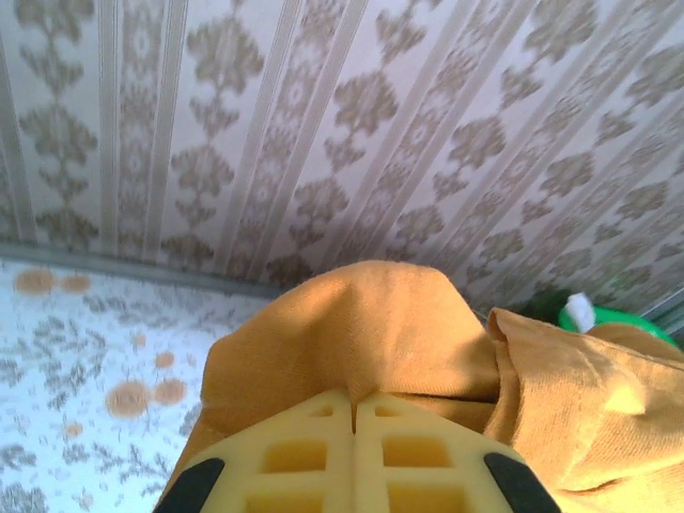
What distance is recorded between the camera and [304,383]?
0.100 meters

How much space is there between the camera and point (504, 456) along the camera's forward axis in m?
0.063

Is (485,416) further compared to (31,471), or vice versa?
(31,471)

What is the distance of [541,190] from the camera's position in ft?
1.762

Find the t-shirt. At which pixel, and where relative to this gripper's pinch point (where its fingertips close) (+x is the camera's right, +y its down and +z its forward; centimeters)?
(363, 331), offset (0.2, -1.8, -0.3)

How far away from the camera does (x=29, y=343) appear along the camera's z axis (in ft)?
1.406

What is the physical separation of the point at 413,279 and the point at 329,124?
36.9cm

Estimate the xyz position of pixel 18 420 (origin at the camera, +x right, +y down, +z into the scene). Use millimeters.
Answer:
(-304, 152, 384)

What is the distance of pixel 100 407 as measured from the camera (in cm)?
41.6

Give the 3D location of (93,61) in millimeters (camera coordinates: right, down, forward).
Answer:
(-227, -176, 371)

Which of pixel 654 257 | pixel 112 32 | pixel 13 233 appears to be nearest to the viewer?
pixel 112 32

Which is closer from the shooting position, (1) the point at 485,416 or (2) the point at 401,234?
(1) the point at 485,416

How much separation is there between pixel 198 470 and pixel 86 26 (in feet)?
1.369

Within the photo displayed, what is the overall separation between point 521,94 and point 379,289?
419 millimetres

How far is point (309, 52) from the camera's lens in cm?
38.3

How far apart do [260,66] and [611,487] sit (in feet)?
1.311

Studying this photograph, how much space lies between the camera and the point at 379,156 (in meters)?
0.475

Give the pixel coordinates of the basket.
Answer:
[625, 321]

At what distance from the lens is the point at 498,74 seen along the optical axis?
1.362 ft
